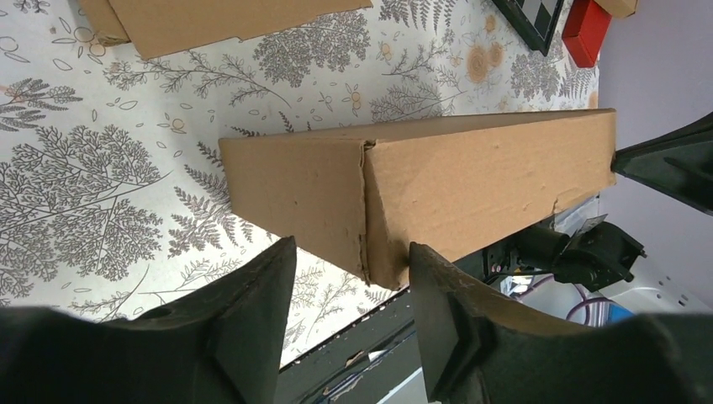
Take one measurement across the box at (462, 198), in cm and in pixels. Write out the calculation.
True span ≈ 28.5 cm
Endpoints: (247, 220), (610, 184)
Span in the image = √((610 − 247)² + (220 − 184)²) = 365 px
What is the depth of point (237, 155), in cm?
25.2
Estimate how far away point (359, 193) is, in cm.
14.6
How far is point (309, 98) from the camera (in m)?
0.320
